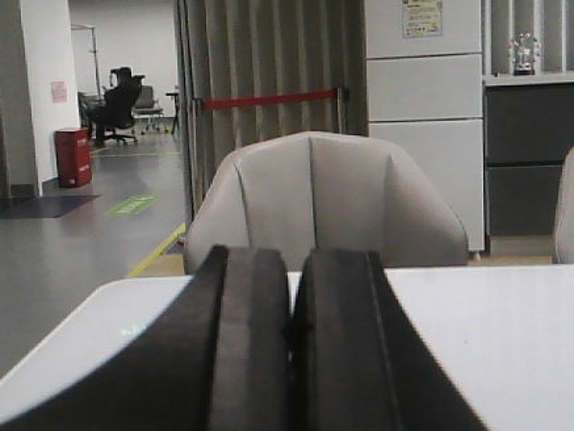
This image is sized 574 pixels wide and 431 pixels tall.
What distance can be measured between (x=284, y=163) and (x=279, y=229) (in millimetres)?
126

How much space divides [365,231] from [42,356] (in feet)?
2.104

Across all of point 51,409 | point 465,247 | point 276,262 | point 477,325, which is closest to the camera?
point 51,409

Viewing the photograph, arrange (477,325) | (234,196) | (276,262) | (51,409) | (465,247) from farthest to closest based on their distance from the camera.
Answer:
(234,196)
(465,247)
(477,325)
(276,262)
(51,409)

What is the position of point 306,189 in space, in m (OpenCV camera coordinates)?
(0.038, -0.049, 1.235)

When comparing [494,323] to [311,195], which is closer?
[494,323]

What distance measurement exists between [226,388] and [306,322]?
1.9cm

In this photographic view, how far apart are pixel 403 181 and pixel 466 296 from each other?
0.397 metres

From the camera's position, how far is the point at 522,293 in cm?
80.9

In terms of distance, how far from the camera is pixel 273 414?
7.7cm

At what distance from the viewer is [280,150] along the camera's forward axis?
48.55 inches

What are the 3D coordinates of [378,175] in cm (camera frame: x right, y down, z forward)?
(17.2, -7.5, 119.7)

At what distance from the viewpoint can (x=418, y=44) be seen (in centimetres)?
325.0

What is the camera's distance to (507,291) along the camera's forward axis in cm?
82.2

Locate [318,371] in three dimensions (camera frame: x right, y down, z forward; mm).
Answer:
(4, 19, 84)

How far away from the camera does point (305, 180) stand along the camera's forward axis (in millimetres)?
1236

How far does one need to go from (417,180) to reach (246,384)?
1.121 meters

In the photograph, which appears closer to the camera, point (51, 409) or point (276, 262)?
point (51, 409)

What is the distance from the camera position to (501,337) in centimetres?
69.1

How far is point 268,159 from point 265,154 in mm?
12

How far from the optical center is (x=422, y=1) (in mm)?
3192

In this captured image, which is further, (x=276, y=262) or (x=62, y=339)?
(x=62, y=339)

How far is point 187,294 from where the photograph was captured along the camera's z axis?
9.9cm
